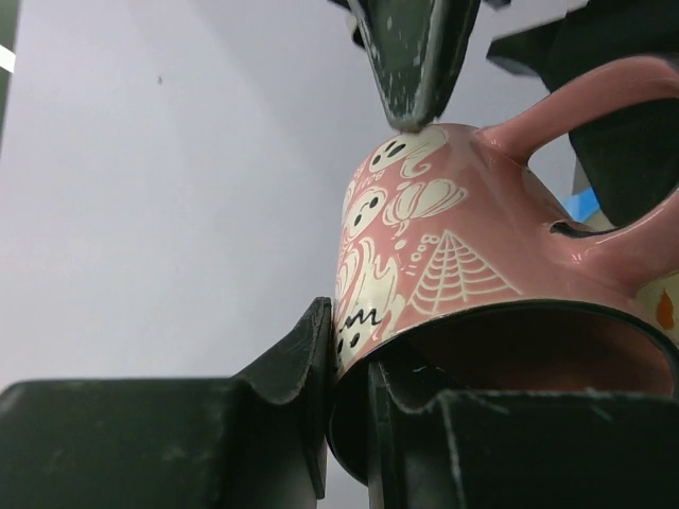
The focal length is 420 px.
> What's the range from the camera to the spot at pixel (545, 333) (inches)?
5.3 inches or so.
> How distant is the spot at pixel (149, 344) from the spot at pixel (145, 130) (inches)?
That's roughly 13.8 inches.
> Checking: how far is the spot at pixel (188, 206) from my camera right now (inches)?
26.7 inches from the camera.
